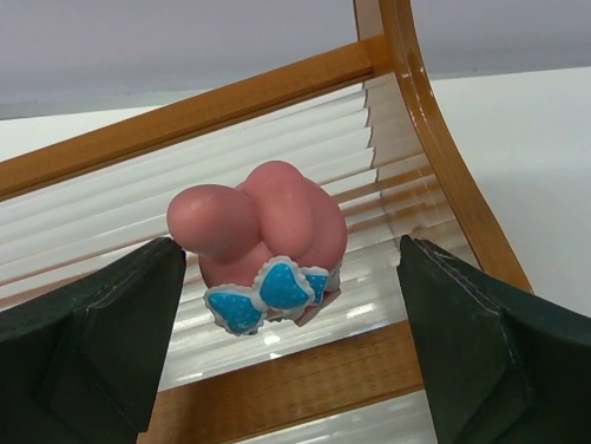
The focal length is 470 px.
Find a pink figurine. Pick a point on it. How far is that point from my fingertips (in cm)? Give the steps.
Where the fingertips would meet: at (284, 230), depth ≈ 14.9 cm
Pink figurine: at (268, 237), depth ≈ 11.5 cm
Ahead = object depth - fingertip depth = 11.5 - 14.9 = -3.4 cm
Right of the fingertips ≈ -0.3 cm
Down from the fingertips ≈ -0.2 cm
Distance = √(ahead² + right² + down²) = √((-3.4)² + (-0.3)² + (-0.2)²) = 3.4 cm
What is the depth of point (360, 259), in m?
0.322
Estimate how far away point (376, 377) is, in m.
0.139
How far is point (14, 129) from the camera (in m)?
0.473
